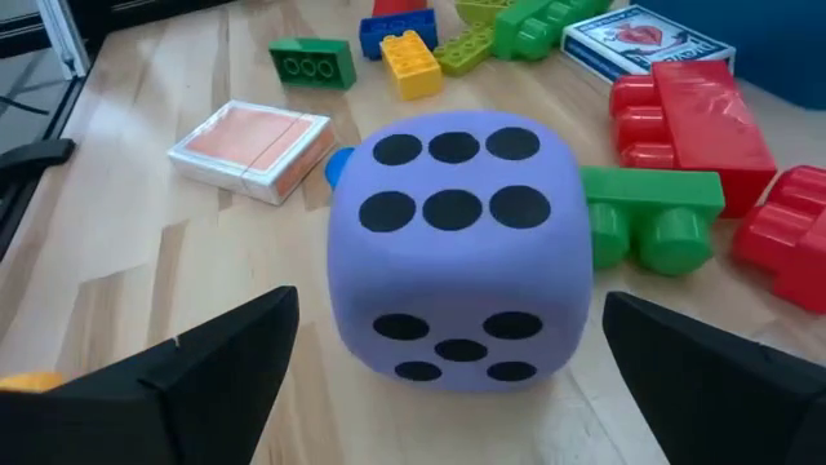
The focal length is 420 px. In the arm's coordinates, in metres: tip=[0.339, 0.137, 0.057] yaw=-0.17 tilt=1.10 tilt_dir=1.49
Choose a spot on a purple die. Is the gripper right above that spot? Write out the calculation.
Purple die: pixel (460, 243)
Where the gripper would land: (454, 305)
Gap right in the picture ≈ 0.003 m
Gap up in the picture ≈ 0.011 m
Picture right, in the arm's axes = (cos(yaw), sin(yaw)) = (cos(-0.17), sin(-0.17)) = (0.986, -0.169)
Picture up, in the arm's axes = (-sin(yaw), cos(yaw)) = (0.169, 0.986)
Move = gap right * picture right + gap up * picture up = 0.003 * (0.986, -0.169) + 0.011 * (0.169, 0.986) = (0.005, 0.010) m
Goal = tip + move = (0.339, 0.137) + (0.005, 0.010) = (0.344, 0.147) m
Distance to move = sqrt(0.005^2 + 0.010^2) = 0.011 m
Lined up (within 0.02 m)? 0.011 < 0.02, so yes
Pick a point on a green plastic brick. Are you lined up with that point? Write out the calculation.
Green plastic brick: pixel (654, 207)
Where the gripper would land: (454, 305)
Gap right in the picture ≈ 0.086 m
Gap up in the picture ≈ 0.070 m
Picture right, in the arm's axes = (cos(yaw), sin(yaw)) = (cos(-0.17), sin(-0.17)) = (0.986, -0.169)
Picture up, in the arm's axes = (-sin(yaw), cos(yaw)) = (0.169, 0.986)
Move = gap right * picture right + gap up * picture up = 0.086 * (0.986, -0.169) + 0.070 * (0.169, 0.986) = (0.097, 0.054) m
Goal = tip + move = (0.339, 0.137) + (0.097, 0.054) = (0.436, 0.191) m
Distance to move = sqrt(0.097^2 + 0.054^2) = 0.111 m
Lined up (within 0.02 m)? 0.111 >= 0.02, so no
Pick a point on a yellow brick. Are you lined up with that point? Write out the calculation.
Yellow brick: pixel (414, 69)
Where the gripper would land: (454, 305)
Gap right in the picture ≈ -0.019 m
Gap up in the picture ≈ 0.229 m
Picture right, in the arm's axes = (cos(yaw), sin(yaw)) = (cos(-0.17), sin(-0.17)) = (0.986, -0.169)
Picture up, in the arm's axes = (-sin(yaw), cos(yaw)) = (0.169, 0.986)
Move = gap right * picture right + gap up * picture up = -0.019 * (0.986, -0.169) + 0.229 * (0.169, 0.986) = (0.020, 0.229) m
Goal = tip + move = (0.339, 0.137) + (0.020, 0.229) = (0.359, 0.366) m
Distance to move = sqrt(0.020^2 + 0.229^2) = 0.230 m
Lined up (within 0.02 m)? 0.230 >= 0.02, so no
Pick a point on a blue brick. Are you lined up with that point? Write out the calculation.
Blue brick: pixel (380, 26)
Where the gripper would land: (454, 305)
Gap right in the picture ≈ -0.047 m
Gap up in the picture ≈ 0.300 m
Picture right, in the arm's axes = (cos(yaw), sin(yaw)) = (cos(-0.17), sin(-0.17)) = (0.986, -0.169)
Picture up, in the arm's axes = (-sin(yaw), cos(yaw)) = (0.169, 0.986)
Move = gap right * picture right + gap up * picture up = -0.047 * (0.986, -0.169) + 0.300 * (0.169, 0.986) = (0.004, 0.304) m
Goal = tip + move = (0.339, 0.137) + (0.004, 0.304) = (0.343, 0.441) m
Distance to move = sqrt(0.004^2 + 0.304^2) = 0.304 m
Lined up (within 0.02 m)? 0.304 >= 0.02, so no
